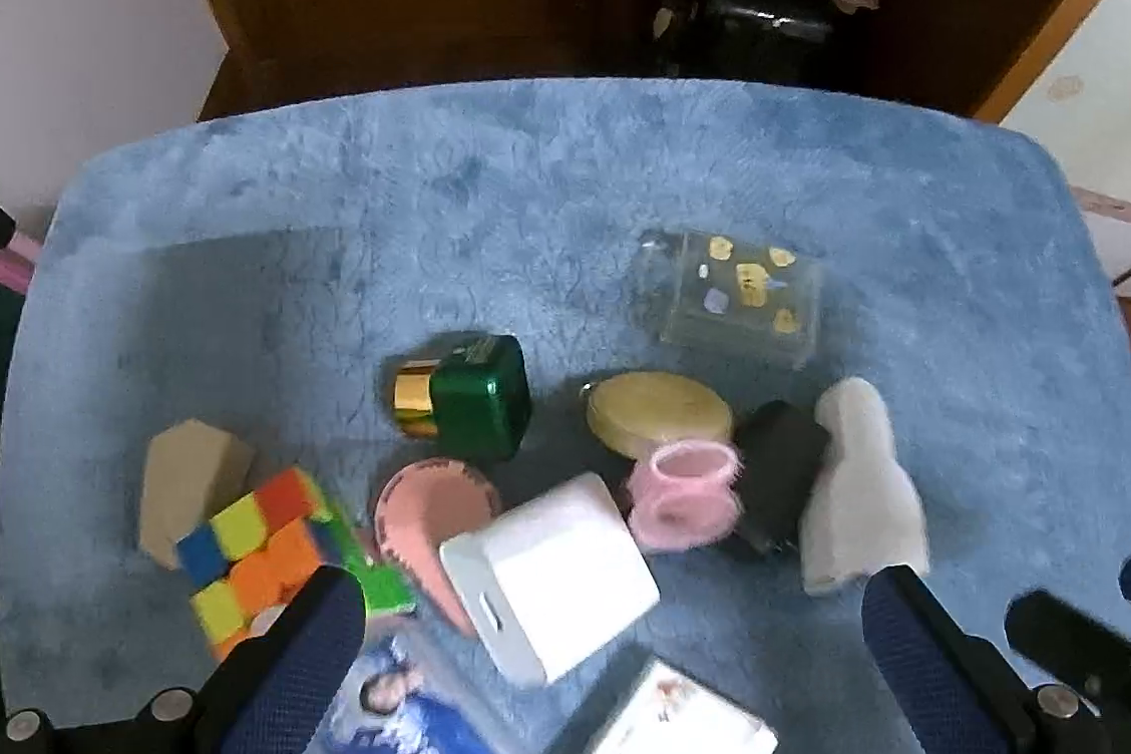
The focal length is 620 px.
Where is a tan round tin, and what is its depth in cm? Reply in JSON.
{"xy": [656, 409], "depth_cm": 23.1}
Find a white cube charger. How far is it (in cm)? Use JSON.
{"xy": [550, 588], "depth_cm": 18.2}
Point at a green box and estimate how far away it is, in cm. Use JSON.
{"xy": [472, 396], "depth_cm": 20.3}
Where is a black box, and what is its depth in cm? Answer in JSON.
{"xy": [777, 470], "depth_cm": 22.4}
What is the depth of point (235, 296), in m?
0.245
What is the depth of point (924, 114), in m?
0.317
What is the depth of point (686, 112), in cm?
29.6
